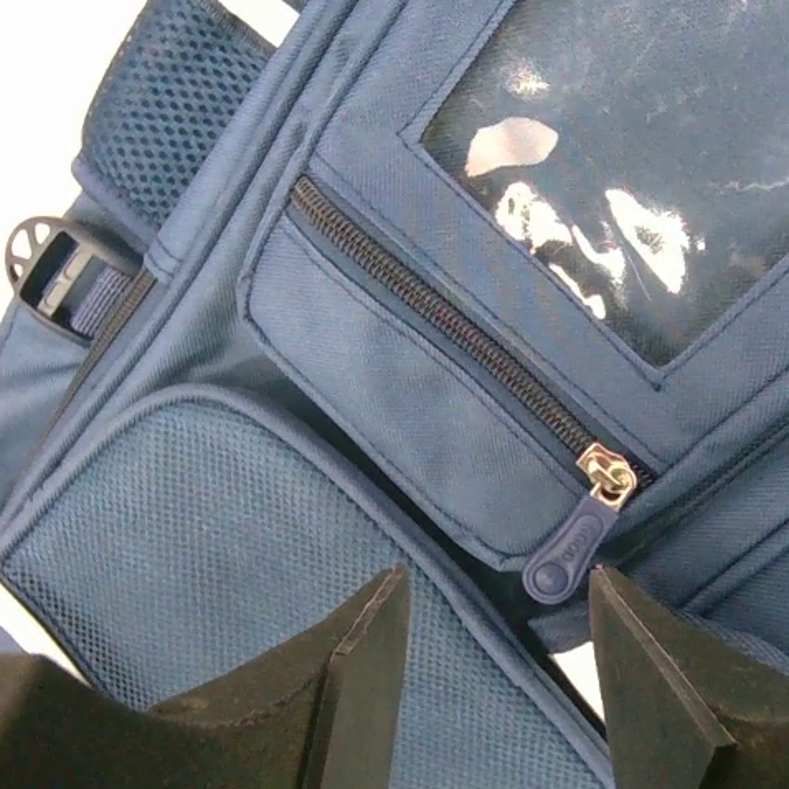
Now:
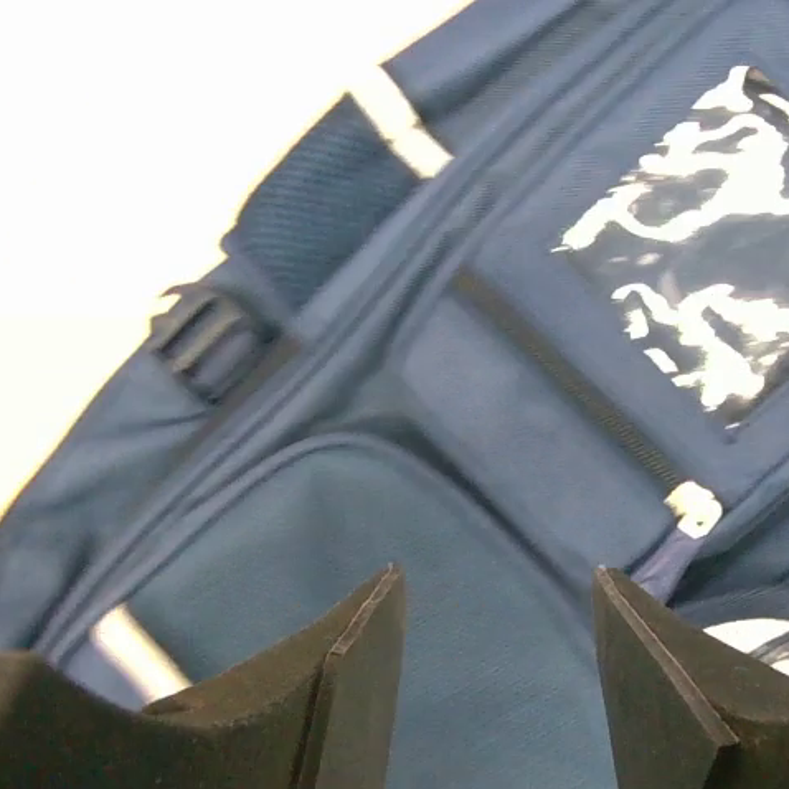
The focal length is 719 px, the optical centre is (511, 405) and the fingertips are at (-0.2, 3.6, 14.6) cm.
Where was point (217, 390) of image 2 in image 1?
[96, 333]
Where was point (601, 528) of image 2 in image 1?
[496, 497]
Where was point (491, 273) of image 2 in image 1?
[333, 178]
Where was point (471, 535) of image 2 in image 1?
[344, 502]
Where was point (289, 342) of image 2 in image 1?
[146, 278]
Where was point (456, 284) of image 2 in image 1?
[295, 197]
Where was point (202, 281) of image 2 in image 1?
[65, 214]
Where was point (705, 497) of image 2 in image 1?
[618, 462]
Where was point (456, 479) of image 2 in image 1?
[325, 436]
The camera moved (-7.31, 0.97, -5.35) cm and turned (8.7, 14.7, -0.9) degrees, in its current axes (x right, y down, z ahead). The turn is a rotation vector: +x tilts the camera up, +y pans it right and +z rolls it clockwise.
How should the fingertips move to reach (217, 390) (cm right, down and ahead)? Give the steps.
Same point in image 1: (96, 333)
Lens distortion: small
With the camera's turn undone = (96, 333) rotated by (-8.7, -14.7, 0.9) degrees = (-196, 430)
Shift in x = -196 - 217 = -413 px
Pixels from centre = -196 - 511 = -707 px
Depth = (focal length * move right - pixels from centre * move ahead) / shift = (719 * (-7.31) - (-707) * (-5.35)) / (-413) = (-5255.89 - 3782.45) / (-413) = -9038.34 / (-413) = 21.9 cm
Right of the camera = (x - centre x) * depth / focal length = (217 - 511) * 21.9 / 719 = -9.0 cm
Down from the camera = (y - centre y) * depth / focal length = (390 - 405) * 21.9 / 719 = -0.5 cm
From the fingertips = (right, down, depth) - fingertips = (-9.0, -0.5, 21.9) - (-0.2, 3.6, 14.6) = (-8.8, -4.1, 7.3) cm
Between the fingers? no
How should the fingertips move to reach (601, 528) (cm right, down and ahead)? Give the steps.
Same point in image 1: (496, 497)
Lens distortion: small
With the camera's turn undone = (496, 497) rotated by (-8.7, -14.7, 0.9) degrees = (300, 616)
Shift in x = 300 - 601 = -301 px
Pixels from centre = 300 - 511 = -211 px
Depth = (focal length * move right - pixels from centre * move ahead) / shift = (719 * (-7.31) - (-211) * (-5.35)) / (-301) = (-5255.89 - 1128.85) / (-301) = -6384.74 / (-301) = 21.2 cm
Right of the camera = (x - centre x) * depth / focal length = (601 - 511) * 21.2 / 719 = 2.7 cm
Down from the camera = (y - centre y) * depth / focal length = (528 - 405) * 21.2 / 719 = 3.6 cm
From the fingertips = (right, down, depth) - fingertips = (2.7, 3.6, 21.2) - (-0.2, 3.6, 14.6) = (2.9, 0.0, 6.6) cm
Between the fingers? no
